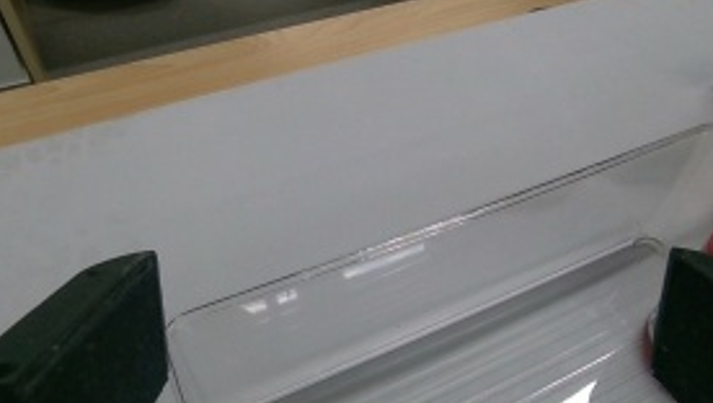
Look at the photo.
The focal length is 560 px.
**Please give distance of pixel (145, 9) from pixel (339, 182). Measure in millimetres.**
1580

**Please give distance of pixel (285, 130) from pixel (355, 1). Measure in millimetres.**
1508

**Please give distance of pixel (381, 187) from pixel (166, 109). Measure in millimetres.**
156

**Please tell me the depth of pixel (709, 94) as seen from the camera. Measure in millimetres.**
412

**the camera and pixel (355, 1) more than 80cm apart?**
Yes.

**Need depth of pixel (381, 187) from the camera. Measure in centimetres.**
33.0

